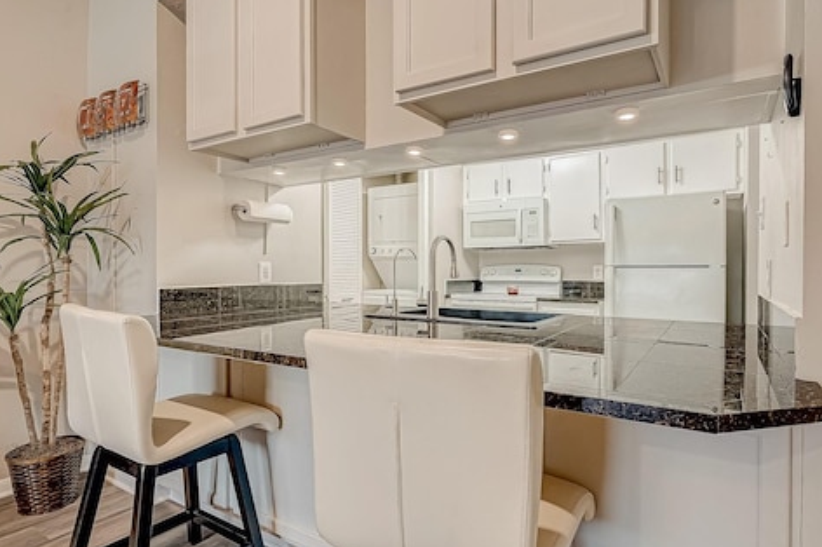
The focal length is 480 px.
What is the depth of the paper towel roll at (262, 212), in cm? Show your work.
Edge pixels: (230, 210), (293, 214)
Real span ≈ 34.8 cm
Span in the image = √((293 − 230)² + (214 − 210)²) = 63 px
Distance from the camera = focal length × real span / span in the image = 480 × 34.8 / 63 = 265.1 cm
